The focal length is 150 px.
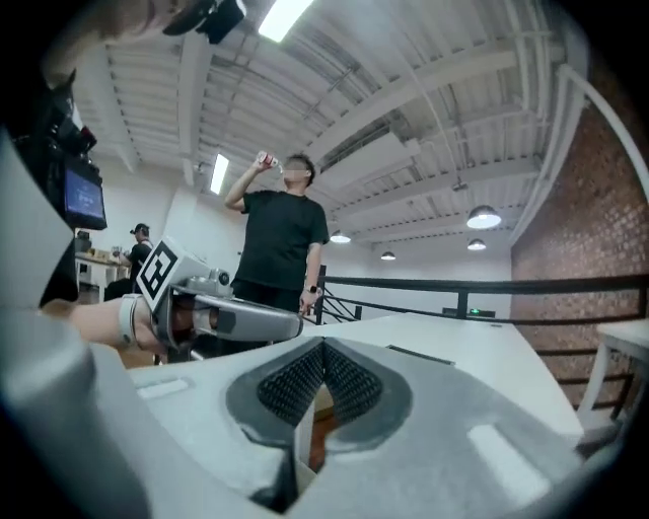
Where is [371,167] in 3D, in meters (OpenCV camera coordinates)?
(0.711, -1.402, 2.099)

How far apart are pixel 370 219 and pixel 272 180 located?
2.965 meters

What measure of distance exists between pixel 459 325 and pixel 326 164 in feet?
9.271

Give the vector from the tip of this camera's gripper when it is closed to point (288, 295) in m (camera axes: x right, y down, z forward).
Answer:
(-0.227, 0.180, 0.838)

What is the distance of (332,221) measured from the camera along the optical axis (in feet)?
13.308

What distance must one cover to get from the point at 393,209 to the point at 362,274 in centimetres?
297.4

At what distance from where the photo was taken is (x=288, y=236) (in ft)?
3.098

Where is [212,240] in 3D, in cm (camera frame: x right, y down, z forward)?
(-266.0, -42.8, 312.4)

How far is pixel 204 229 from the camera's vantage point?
299.6 centimetres

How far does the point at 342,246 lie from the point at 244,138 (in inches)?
170.79

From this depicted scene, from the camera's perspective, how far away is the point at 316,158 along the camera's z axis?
2.143m

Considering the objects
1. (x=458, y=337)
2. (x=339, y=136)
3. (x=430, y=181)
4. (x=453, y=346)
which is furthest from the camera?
(x=430, y=181)

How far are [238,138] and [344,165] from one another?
72.25 inches

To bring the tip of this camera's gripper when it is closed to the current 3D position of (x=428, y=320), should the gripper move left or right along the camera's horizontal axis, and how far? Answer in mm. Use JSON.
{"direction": "right", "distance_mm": 530}

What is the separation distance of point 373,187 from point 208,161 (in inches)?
139.06

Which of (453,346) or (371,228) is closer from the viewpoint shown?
(453,346)

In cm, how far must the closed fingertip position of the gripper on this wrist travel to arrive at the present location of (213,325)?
9.5

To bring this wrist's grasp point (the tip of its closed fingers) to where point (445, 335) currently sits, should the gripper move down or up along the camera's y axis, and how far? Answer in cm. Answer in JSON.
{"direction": "down", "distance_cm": 21.5}

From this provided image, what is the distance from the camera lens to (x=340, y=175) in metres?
2.399

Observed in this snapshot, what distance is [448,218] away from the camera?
3.574 meters

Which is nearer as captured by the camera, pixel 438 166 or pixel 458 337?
pixel 458 337

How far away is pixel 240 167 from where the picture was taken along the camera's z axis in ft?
8.769

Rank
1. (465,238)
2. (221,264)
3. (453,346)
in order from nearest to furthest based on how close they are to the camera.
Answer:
1. (453,346)
2. (221,264)
3. (465,238)

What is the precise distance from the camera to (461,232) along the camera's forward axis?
4351mm

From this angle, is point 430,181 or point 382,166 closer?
point 382,166

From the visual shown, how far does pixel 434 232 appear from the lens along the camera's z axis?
4.805 metres

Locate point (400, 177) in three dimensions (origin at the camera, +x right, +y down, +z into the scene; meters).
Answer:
(1.457, -1.582, 2.614)
